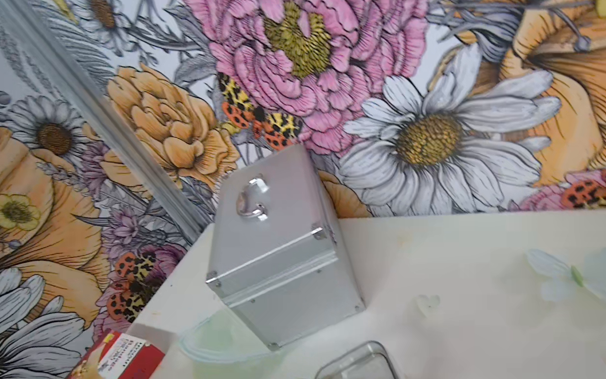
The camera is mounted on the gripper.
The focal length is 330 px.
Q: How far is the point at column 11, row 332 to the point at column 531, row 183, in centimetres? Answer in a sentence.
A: From the point at column 11, row 332 to the point at column 531, row 183 it is 88.1 centimetres.
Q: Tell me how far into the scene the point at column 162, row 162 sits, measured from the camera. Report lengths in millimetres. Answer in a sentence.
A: From the viewpoint of this photo, the point at column 162, row 162 is 822 millimetres away.
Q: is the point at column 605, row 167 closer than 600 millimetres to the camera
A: Yes.
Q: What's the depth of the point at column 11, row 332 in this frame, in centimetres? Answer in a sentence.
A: Along the camera's viewing axis, the point at column 11, row 332 is 61.6 centimetres out.
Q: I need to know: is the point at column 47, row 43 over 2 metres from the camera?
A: No.
